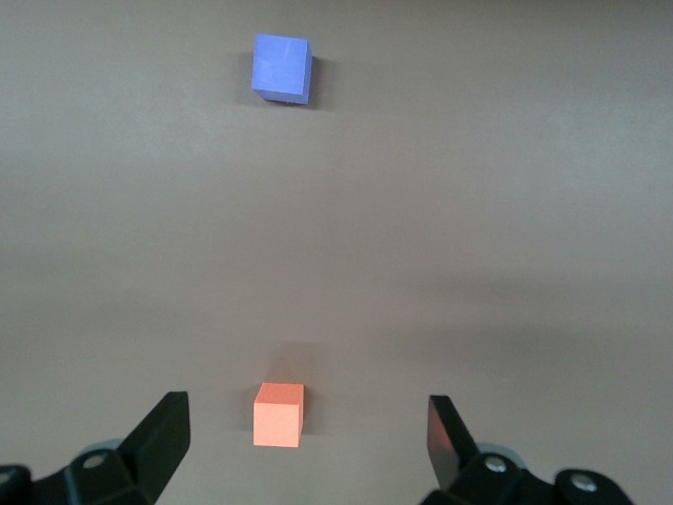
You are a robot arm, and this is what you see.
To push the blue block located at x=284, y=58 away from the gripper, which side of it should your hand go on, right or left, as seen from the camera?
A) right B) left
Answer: A) right
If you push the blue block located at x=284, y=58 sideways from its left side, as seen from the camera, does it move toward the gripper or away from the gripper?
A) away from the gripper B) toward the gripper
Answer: B) toward the gripper
